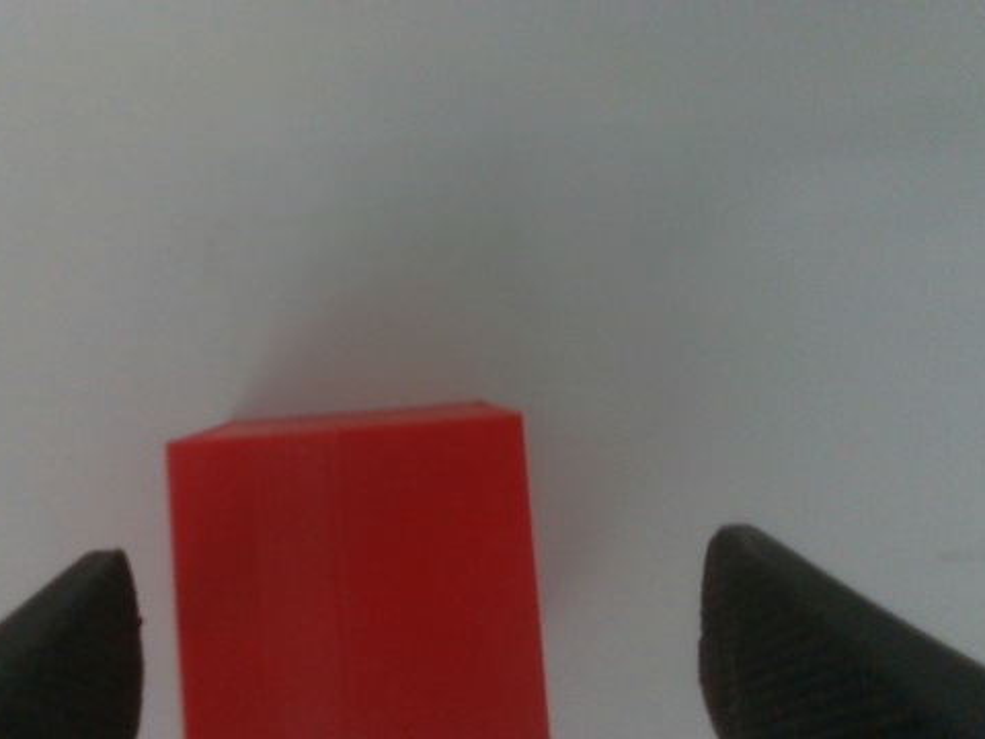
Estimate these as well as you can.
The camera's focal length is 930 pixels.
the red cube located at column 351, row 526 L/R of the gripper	left
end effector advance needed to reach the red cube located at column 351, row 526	0.8 inches
